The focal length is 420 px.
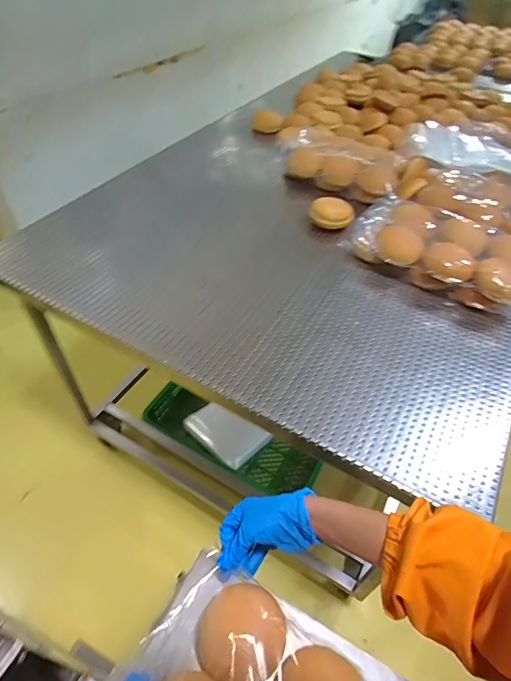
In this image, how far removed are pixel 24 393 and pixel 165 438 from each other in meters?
0.603

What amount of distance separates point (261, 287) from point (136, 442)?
2.231 ft

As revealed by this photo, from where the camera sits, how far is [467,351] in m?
0.746

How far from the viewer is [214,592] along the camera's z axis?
1.719 ft

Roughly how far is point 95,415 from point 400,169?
1176 mm

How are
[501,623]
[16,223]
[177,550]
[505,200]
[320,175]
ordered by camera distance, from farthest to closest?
1. [16,223]
2. [177,550]
3. [320,175]
4. [505,200]
5. [501,623]

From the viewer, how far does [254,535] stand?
19.33 inches

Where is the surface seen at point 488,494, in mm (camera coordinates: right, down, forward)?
(314, 208, 561)

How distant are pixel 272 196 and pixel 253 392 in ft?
3.204

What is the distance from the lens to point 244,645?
0.464 metres

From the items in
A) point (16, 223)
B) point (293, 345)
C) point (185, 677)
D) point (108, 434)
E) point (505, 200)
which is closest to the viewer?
point (185, 677)

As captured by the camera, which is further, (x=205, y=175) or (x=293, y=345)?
(x=205, y=175)

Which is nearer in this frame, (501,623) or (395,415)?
(501,623)

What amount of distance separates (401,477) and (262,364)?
0.277 m

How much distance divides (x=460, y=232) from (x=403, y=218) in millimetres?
119

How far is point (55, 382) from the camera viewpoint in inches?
59.00

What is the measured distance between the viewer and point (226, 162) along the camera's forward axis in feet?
4.701

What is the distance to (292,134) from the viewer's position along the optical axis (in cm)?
123.9

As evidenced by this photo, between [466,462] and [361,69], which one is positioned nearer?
[466,462]

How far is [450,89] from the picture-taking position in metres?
1.438

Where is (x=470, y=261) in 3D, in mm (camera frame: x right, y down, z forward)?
(402, -148, 778)

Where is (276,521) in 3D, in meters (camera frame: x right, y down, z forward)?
(0.025, 0.211, 0.482)

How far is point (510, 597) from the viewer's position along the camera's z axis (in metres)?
0.346
